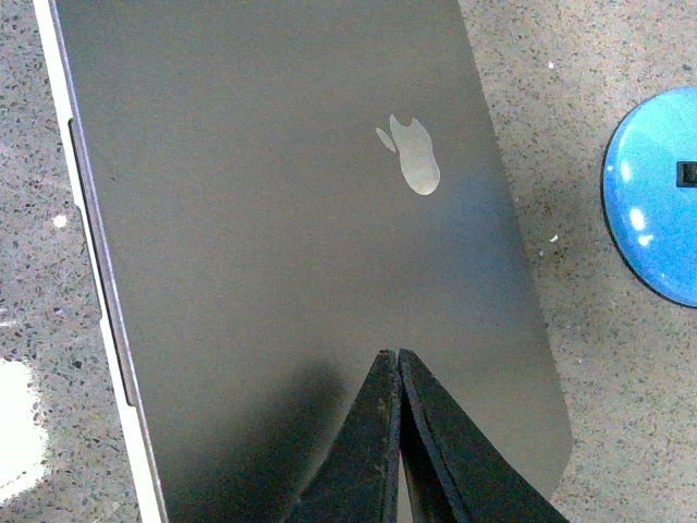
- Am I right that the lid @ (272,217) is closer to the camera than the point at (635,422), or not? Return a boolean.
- true
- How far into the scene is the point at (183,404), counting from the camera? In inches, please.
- Depth: 3.1 inches.
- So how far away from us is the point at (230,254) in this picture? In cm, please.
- Roughly 9.3 centimetres.
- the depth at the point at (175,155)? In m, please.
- Around 0.088 metres.
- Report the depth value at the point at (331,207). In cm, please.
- Approximately 11.6 centimetres.
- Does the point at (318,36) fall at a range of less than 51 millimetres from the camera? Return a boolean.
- false
